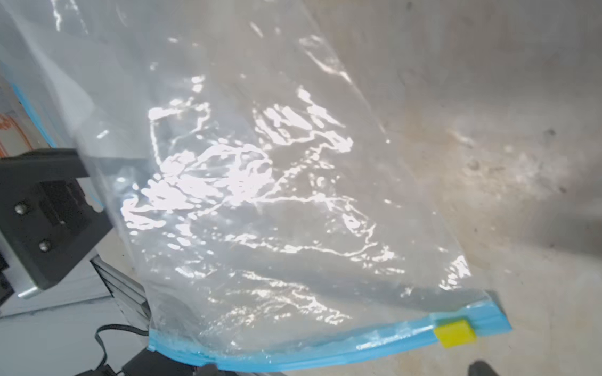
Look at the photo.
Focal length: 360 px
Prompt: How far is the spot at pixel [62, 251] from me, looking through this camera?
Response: 21 centimetres.

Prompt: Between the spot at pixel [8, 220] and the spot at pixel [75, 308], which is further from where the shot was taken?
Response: The spot at pixel [75, 308].

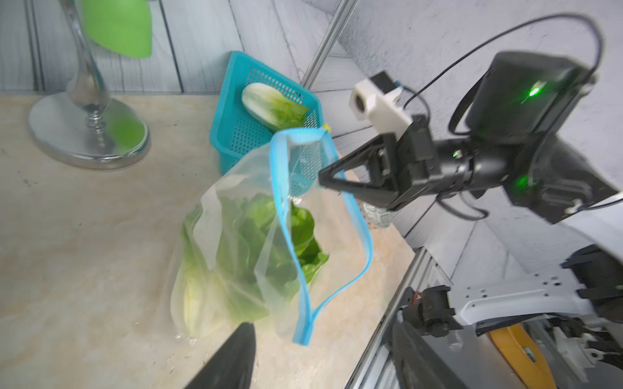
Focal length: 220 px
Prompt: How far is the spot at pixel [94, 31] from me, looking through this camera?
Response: 30 centimetres.

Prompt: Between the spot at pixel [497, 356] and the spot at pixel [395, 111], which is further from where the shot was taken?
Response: The spot at pixel [497, 356].

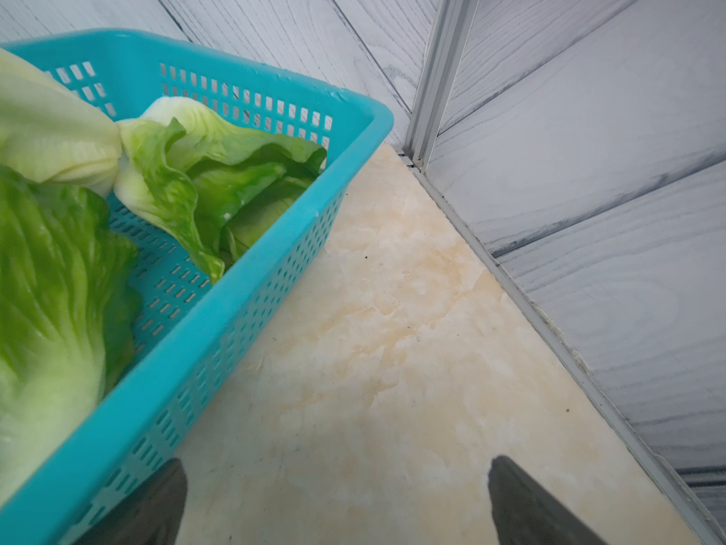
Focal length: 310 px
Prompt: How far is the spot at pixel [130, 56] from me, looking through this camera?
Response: 24 centimetres.

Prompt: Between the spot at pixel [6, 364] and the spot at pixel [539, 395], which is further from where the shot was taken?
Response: The spot at pixel [539, 395].

